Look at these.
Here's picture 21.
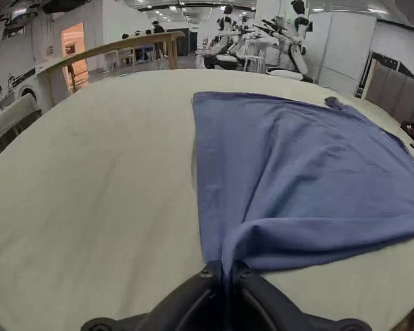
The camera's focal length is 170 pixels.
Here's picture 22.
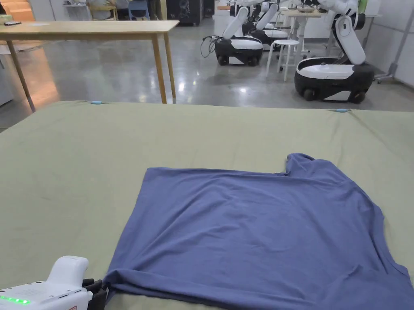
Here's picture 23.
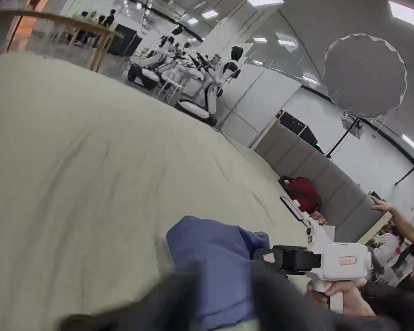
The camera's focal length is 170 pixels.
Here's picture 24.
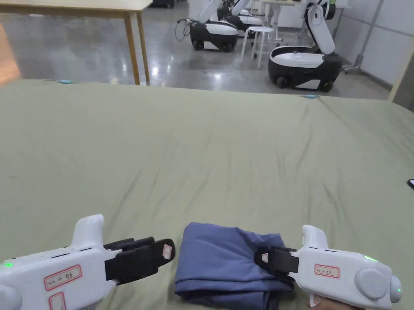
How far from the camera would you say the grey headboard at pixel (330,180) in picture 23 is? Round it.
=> Maybe 36 inches.
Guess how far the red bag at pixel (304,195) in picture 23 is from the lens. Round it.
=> The depth is 35 inches.
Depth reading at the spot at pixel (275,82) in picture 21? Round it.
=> 28 inches or so.
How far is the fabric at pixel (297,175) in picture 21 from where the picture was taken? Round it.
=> I'd estimate 7 inches.
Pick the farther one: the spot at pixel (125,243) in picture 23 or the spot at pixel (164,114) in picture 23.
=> I think the spot at pixel (164,114) in picture 23.
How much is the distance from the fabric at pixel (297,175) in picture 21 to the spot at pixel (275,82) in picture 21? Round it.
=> Somewhere around 28 inches.
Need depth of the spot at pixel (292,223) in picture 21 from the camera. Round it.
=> Maybe 5 inches.
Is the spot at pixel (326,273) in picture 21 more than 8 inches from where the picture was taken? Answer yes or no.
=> No
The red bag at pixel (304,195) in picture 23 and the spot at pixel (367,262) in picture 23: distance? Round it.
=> Looks like 31 inches.
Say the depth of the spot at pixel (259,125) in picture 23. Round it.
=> Approximately 119 inches.
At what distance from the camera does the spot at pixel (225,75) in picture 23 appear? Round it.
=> It's roughly 93 inches from the lens.
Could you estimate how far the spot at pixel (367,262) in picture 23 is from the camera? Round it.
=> Estimated at 7 inches.
